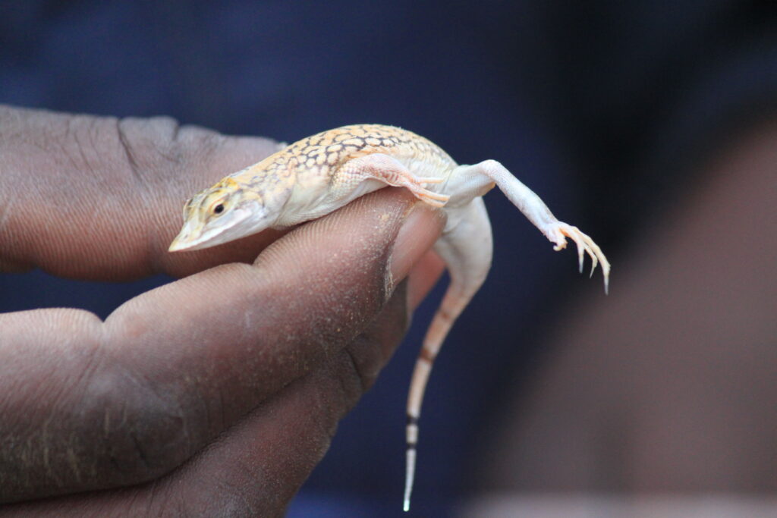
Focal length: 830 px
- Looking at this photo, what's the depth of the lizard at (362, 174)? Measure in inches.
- 4.4 inches.
